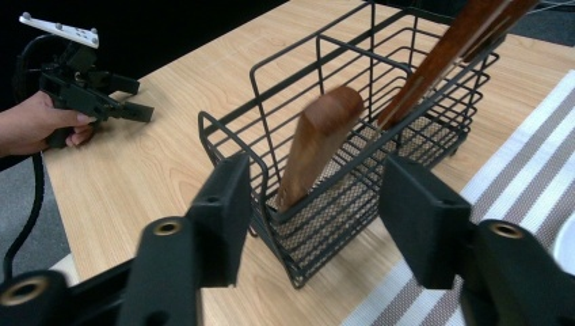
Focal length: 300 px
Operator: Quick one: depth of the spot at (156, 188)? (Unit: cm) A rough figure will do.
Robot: 34 cm or so.
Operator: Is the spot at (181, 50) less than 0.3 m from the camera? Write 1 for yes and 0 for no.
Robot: 0
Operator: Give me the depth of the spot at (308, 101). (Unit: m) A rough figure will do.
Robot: 0.40 m, roughly.
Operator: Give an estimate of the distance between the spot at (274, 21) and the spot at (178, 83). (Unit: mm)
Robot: Roughly 237 mm.
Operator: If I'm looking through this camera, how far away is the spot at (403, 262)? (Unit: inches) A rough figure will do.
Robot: Its depth is about 9 in.
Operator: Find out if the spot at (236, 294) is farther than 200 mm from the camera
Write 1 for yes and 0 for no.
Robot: 1
